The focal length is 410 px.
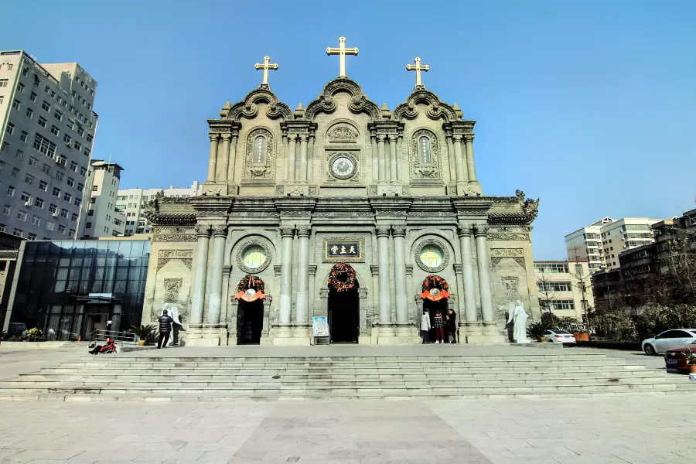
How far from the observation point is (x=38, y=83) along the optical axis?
187 feet

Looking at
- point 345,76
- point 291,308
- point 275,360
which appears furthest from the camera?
point 345,76

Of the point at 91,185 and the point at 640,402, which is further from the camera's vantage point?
the point at 91,185

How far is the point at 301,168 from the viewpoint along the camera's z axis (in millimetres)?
27203

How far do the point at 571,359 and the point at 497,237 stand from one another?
44.1 feet

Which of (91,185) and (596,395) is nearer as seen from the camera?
(596,395)

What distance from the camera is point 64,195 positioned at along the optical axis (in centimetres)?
5969

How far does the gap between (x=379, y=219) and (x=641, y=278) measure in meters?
59.6

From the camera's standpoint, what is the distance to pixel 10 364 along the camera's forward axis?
2094 centimetres

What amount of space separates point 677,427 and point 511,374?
5.73 metres

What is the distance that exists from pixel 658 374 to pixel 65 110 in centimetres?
7518

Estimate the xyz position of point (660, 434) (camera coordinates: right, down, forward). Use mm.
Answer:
(6233, 4040, 8109)

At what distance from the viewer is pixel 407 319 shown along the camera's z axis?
24.6 metres

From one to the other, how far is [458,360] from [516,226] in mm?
15953

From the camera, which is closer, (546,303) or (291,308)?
(291,308)

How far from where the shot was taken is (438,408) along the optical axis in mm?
11055

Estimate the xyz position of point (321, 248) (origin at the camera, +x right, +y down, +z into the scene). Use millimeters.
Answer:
(-1713, 1067, 26062)

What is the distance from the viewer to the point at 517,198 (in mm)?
28797

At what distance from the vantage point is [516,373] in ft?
46.5

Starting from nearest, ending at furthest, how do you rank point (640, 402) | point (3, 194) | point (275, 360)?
point (640, 402), point (275, 360), point (3, 194)

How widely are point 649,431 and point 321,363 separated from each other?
9.81m

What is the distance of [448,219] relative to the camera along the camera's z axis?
87.5ft

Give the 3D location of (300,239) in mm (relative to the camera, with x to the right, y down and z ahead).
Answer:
(-2997, 463, 25578)
